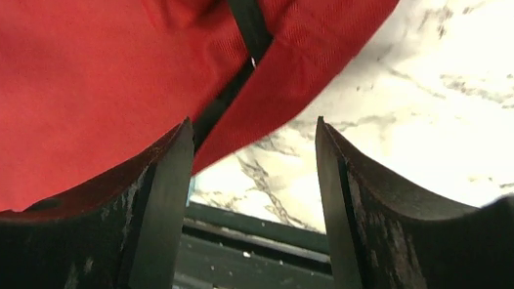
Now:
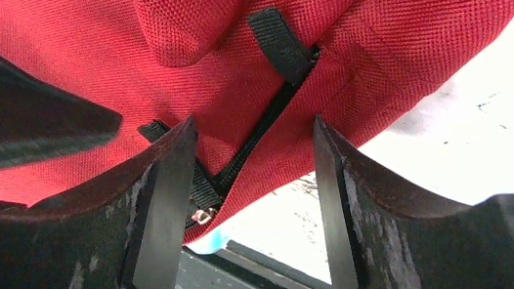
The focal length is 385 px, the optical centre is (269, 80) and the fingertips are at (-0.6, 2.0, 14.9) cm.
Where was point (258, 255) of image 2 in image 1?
[214, 214]
